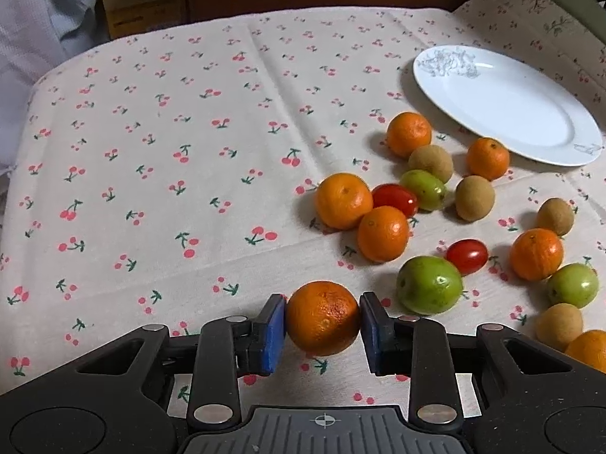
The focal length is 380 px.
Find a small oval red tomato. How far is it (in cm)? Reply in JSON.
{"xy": [468, 255], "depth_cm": 19.6}
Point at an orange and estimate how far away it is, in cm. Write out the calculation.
Pixel: (320, 313)
Edges: (322, 280), (322, 356)
Size in the image = 356 - 280 = 76 px
True size ~ 2.9 cm
Depth = focal length * true size / size in the image = 380 * 2.9 / 76 = 14.5 cm
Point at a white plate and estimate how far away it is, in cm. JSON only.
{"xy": [497, 96], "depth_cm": 33.9}
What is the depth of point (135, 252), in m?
0.194
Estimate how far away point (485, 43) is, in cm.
44.4
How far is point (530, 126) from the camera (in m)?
0.311
